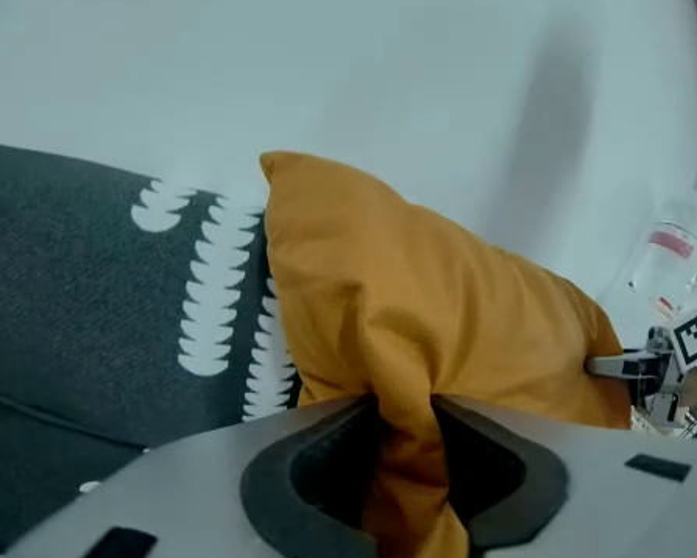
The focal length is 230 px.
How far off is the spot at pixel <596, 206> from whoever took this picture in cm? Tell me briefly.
Around 35.8 cm.
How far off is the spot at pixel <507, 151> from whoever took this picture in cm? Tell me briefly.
Around 26.3 cm.
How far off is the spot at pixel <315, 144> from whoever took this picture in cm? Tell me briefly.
Around 22.4 cm.
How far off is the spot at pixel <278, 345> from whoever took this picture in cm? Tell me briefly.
Around 22.8 cm.
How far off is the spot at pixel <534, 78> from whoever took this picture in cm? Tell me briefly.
Around 20.7 cm.
